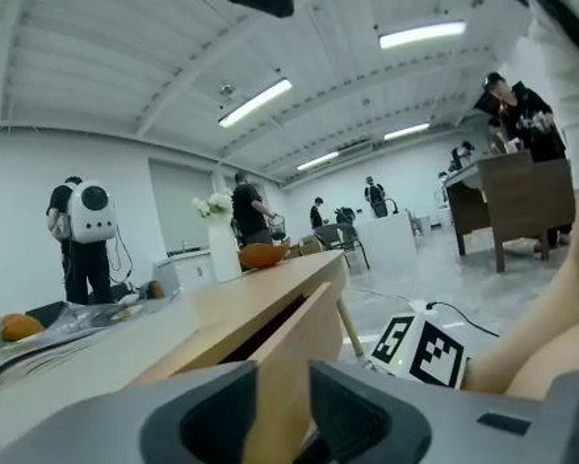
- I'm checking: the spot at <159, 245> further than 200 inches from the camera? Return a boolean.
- false
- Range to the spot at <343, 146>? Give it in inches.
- roughly 201 inches
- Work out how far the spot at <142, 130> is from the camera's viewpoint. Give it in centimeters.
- roughly 225 centimeters
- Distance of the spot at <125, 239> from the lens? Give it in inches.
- roughly 79 inches
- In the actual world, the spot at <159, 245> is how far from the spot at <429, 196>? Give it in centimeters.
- roughly 601 centimeters
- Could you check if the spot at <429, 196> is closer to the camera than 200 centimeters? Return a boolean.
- false
